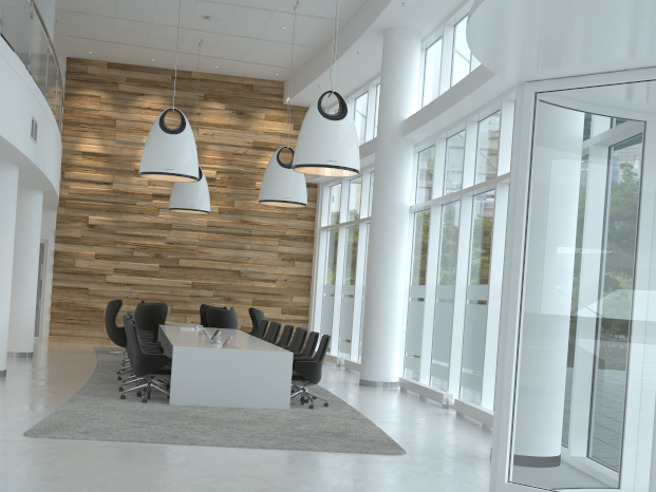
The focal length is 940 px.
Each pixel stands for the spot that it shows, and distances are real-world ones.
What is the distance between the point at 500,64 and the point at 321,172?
5.98 m

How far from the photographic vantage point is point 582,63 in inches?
247

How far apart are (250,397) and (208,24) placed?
9.68 m

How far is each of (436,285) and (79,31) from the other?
9.93 meters

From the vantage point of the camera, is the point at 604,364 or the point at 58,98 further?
the point at 58,98

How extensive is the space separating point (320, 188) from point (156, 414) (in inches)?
518

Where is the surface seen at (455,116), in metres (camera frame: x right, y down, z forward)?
(1.91, -1.92, 14.06)

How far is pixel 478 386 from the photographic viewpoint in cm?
1287

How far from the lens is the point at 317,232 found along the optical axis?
23.1 metres

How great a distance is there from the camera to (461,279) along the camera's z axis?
1380cm

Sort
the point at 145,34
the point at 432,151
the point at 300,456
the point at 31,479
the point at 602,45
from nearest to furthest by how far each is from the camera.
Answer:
the point at 602,45 → the point at 31,479 → the point at 300,456 → the point at 432,151 → the point at 145,34

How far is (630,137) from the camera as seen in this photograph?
632cm

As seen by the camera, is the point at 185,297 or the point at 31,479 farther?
the point at 185,297

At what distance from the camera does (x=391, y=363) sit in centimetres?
1594

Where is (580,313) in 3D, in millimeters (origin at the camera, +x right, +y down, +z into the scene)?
(1753, 465, 6437)

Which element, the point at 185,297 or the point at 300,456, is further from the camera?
the point at 185,297

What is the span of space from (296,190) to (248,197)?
6621mm

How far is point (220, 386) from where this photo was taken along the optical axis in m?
11.6

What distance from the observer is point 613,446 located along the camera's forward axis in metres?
6.17

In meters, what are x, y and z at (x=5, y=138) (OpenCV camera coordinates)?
(-3.86, -1.28, 11.49)

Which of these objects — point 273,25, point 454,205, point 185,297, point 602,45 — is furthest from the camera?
point 185,297

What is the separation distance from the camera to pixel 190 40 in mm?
20250

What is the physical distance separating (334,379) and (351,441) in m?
7.45
